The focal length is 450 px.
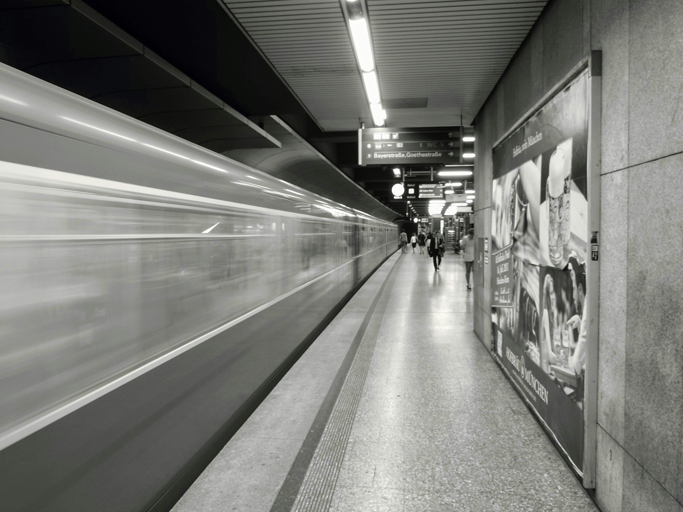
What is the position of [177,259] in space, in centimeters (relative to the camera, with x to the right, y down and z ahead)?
(-95, 2, 263)

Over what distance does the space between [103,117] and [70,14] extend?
2491 millimetres

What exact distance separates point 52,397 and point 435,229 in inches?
1669

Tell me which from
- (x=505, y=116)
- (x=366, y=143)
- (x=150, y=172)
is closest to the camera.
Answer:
(x=150, y=172)

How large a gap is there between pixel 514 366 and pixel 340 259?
4991 millimetres

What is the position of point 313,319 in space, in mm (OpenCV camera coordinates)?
(-395, 901, 6469)

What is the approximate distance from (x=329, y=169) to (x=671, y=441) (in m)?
13.3

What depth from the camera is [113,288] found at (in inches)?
83.1

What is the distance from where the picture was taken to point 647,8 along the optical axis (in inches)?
81.0

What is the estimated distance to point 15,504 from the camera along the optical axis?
5.31 feet

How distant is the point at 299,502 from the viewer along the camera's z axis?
8.69 feet

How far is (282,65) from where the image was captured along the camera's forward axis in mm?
4578

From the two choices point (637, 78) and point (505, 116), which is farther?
point (505, 116)

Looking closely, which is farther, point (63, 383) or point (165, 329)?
point (165, 329)

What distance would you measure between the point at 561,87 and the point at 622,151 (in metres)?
0.93

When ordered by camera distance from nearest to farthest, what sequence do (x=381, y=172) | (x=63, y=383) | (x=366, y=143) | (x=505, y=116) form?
(x=63, y=383) < (x=505, y=116) < (x=366, y=143) < (x=381, y=172)

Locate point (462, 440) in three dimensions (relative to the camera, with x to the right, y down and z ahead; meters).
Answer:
(0.89, 1.37, 3.36)

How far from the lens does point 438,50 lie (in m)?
4.16

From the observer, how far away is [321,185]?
59.3 ft

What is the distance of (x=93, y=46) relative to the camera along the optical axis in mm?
4555

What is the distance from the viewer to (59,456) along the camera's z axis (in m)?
1.80

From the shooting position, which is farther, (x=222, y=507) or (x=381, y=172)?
(x=381, y=172)

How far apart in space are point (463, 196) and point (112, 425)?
14527mm
